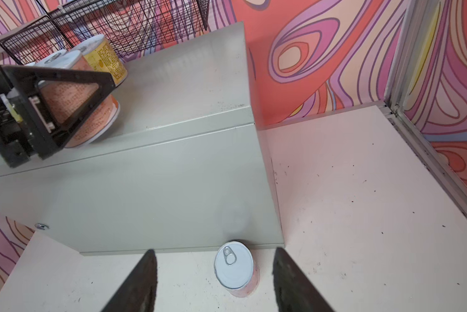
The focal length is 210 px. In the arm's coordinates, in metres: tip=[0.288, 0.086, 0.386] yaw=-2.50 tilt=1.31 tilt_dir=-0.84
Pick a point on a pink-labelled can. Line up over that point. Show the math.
Pink-labelled can: at (236, 268)
Spot straight below the gripper: below the image
Error right in the image ≈ -0.055 m
Error up in the image ≈ 0.096 m
Image right, in the arm's axes = (cos(yaw), sin(yaw)) = (cos(-2.50), sin(-2.50)) = (-0.801, -0.598)
Image up, in the arm's axes = (-sin(yaw), cos(yaw)) = (0.598, -0.801)
Move = error right × image right + error up × image up = -0.055 × (-0.801, -0.598) + 0.096 × (0.598, -0.801) = (0.101, -0.044) m
Goal = tip + move = (0.288, 0.086) + (0.101, -0.044) = (0.389, 0.042) m
Length of the move = √(0.101² + (-0.044)²) = 0.110 m
Lined up to begin with (within 0.02 m)? 0.110 ≥ 0.02, so no
